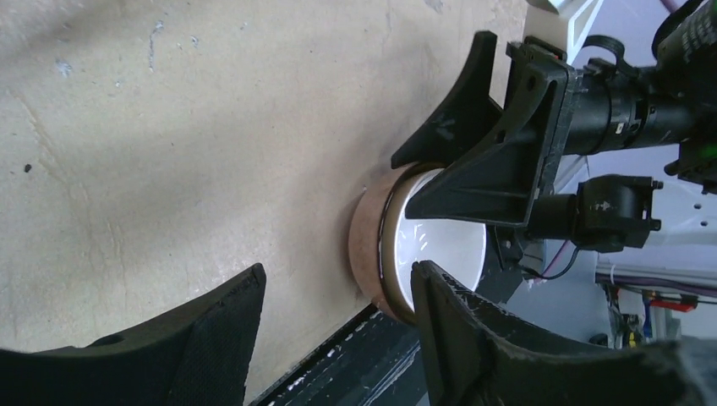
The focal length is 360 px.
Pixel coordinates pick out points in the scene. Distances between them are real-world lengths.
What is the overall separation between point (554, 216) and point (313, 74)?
14.04 inches

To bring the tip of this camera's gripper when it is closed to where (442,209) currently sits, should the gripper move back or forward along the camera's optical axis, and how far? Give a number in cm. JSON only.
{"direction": "forward", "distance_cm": 9.7}

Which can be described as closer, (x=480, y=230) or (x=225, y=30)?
(x=225, y=30)

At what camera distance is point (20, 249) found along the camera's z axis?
0.17 metres

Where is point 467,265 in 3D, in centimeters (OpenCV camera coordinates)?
(8.6, 4.9, 30.5)

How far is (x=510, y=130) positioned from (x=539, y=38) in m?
0.07

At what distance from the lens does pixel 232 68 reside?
23.8 centimetres

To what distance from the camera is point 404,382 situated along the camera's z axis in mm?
344

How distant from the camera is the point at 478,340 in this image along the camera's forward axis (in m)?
0.08

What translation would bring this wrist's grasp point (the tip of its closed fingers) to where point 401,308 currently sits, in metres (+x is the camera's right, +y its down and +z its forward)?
(0.033, 0.044, 0.100)

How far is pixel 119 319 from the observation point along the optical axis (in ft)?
0.64

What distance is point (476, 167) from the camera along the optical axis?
22.6cm

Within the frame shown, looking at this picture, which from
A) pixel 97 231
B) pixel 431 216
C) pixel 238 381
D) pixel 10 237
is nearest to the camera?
pixel 238 381

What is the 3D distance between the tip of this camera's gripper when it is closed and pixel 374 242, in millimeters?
96

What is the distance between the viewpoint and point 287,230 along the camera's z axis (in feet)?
0.87

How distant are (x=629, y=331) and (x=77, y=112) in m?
1.04

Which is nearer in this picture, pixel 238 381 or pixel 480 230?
pixel 238 381

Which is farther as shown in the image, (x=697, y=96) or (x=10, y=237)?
(x=697, y=96)

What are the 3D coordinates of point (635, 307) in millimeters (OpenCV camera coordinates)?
(582, 216, 770)

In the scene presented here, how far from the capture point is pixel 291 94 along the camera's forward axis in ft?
0.88

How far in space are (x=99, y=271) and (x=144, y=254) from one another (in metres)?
0.02

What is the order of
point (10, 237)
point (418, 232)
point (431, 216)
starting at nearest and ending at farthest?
point (10, 237) < point (431, 216) < point (418, 232)

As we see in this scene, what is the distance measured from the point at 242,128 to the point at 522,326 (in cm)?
21.3

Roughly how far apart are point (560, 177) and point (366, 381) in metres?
0.48

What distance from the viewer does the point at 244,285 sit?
0.12m

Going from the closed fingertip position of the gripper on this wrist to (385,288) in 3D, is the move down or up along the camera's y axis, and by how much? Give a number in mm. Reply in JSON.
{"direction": "down", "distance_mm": 31}

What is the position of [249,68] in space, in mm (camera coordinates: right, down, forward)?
(-78, -94, 246)
